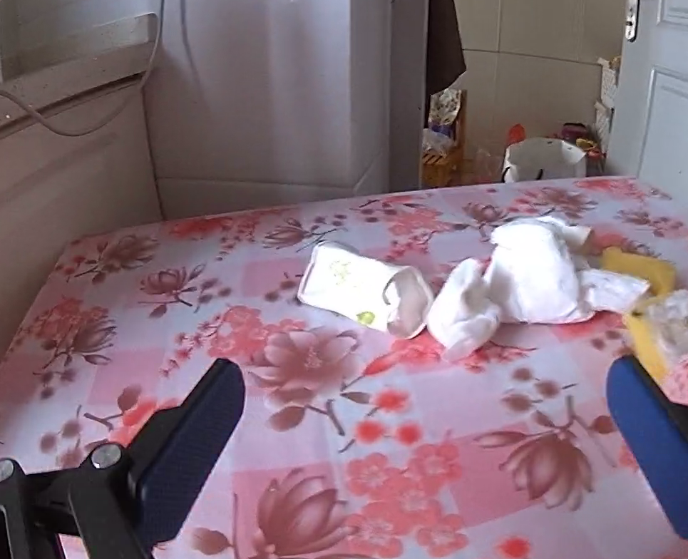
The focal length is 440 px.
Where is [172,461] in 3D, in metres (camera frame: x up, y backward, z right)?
(-0.037, -0.080, -0.036)

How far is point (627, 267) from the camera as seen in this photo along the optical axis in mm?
305

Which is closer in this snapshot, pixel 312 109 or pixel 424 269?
pixel 424 269

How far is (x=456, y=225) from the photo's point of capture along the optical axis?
1.476 feet

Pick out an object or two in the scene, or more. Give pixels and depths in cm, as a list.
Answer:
- tipped paper cup (364, 293): 30.7 cm
- table (314, 483): 21.8 cm

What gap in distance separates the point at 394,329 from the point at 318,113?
0.321m

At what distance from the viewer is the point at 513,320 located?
11.85 inches

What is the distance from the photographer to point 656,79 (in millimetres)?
1066

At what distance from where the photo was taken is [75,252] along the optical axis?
45.1 cm

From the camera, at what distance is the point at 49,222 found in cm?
43.2

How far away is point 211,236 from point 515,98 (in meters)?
2.020

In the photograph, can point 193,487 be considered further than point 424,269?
No

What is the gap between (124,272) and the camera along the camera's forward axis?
0.407 metres

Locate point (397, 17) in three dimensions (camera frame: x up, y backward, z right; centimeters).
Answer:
(39.7, -58.0, 6.8)

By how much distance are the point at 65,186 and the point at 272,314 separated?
1.093 ft

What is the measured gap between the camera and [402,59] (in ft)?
2.027

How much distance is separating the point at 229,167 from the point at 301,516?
1.605 ft
